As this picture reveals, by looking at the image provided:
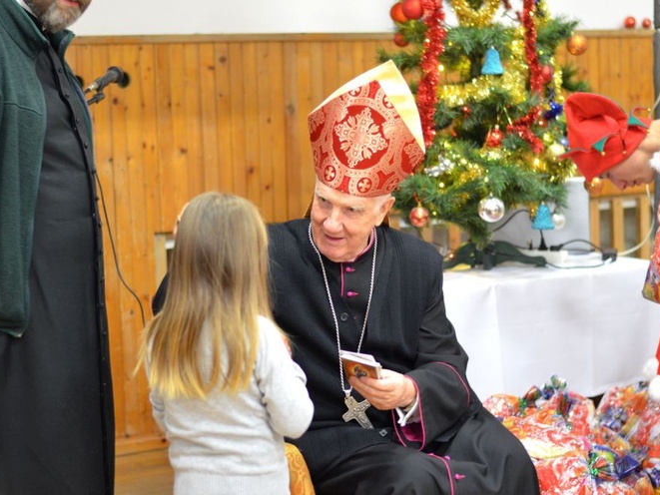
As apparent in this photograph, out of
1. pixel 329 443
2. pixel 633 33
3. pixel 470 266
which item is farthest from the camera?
pixel 633 33

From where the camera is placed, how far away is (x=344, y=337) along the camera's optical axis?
254cm

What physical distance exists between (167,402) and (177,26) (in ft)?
8.35

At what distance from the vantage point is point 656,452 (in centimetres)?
315

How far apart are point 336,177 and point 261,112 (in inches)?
77.1

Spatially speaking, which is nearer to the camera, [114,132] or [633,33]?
[114,132]

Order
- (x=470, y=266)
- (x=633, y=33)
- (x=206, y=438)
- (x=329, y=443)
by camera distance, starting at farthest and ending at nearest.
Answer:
1. (x=633, y=33)
2. (x=470, y=266)
3. (x=329, y=443)
4. (x=206, y=438)

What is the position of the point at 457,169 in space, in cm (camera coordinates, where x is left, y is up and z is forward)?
(-48, 29, 354)

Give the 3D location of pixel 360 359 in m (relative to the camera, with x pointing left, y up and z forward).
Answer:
(-0.07, -0.26, 2.18)

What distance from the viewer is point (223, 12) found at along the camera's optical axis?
4.25 m

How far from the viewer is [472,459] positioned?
247 centimetres

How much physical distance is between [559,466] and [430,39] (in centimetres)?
163

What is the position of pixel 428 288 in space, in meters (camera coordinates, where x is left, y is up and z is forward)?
(-0.27, -0.11, 2.62)

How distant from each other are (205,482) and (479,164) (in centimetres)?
193

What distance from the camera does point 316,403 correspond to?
8.26ft

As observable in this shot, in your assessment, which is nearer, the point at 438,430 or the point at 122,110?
the point at 438,430

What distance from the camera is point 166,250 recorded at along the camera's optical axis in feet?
14.2

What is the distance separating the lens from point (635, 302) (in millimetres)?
3784

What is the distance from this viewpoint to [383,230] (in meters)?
2.69

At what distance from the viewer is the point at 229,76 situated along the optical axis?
427 cm

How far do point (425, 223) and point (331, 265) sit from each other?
98 cm

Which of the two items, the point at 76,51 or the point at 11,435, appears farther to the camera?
the point at 76,51

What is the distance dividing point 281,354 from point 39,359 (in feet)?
2.06
